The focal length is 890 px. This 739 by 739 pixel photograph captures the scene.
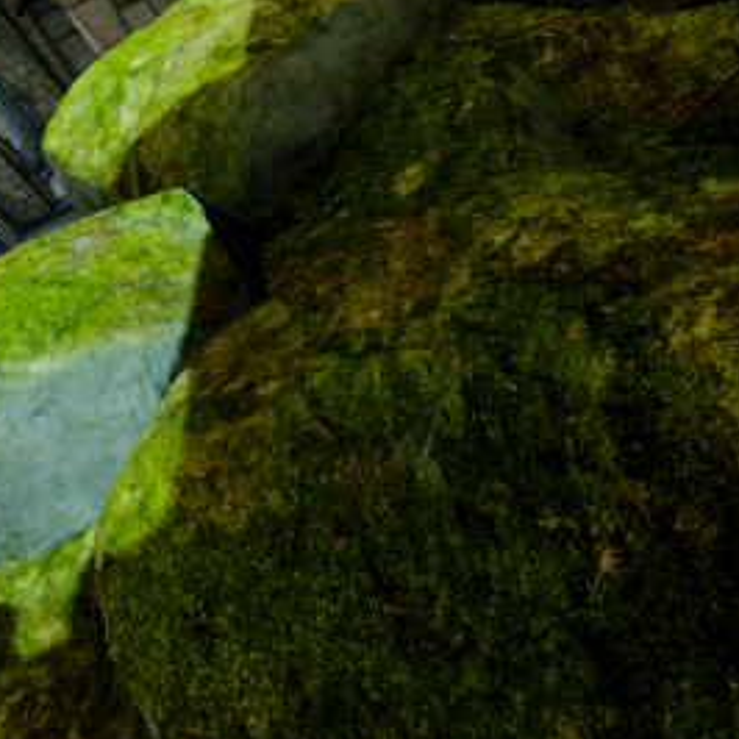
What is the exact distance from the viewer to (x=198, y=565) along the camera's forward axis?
2.93m

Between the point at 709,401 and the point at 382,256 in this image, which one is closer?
the point at 709,401

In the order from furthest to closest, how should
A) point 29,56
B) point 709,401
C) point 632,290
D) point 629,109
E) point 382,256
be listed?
point 29,56 → point 629,109 → point 382,256 → point 632,290 → point 709,401

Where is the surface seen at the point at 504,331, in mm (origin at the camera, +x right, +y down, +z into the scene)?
(428, -131, 2756)

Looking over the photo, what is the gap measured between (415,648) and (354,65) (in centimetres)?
368

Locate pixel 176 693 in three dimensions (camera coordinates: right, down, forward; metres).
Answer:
(-0.54, 0.91, 2.80)

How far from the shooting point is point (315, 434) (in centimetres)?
292

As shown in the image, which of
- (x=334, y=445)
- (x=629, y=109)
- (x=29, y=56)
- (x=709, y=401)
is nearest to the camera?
(x=709, y=401)

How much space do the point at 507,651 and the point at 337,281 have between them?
62.3 inches

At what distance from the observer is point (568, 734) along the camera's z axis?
2.31 meters

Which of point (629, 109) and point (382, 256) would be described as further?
point (629, 109)

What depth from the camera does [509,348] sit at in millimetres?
2696

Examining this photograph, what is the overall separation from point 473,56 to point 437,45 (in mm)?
611

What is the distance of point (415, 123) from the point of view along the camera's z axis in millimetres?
4659

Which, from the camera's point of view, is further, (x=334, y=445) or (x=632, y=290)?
(x=334, y=445)

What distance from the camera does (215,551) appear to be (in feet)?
9.60

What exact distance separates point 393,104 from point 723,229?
282 cm

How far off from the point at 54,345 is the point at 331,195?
161cm

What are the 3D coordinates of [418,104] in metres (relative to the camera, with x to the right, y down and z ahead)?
(0.28, -1.50, 4.80)

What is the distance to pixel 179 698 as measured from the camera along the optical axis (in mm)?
2797

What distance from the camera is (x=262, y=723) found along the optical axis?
270 cm

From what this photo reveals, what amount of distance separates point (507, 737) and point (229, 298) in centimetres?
226

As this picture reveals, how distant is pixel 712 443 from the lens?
7.15 ft
